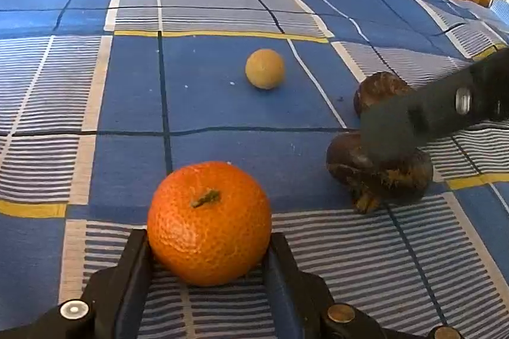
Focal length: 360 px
Query: will need to grip the small tan round fruit at pixel (263, 67), how wide is it
[cm] Leave out the unit.
Result: 2.3
Query: From where this photo was taken, how far away is the small tan round fruit at pixel (263, 67)? [cm] Leave out the unit.
Result: 20.1
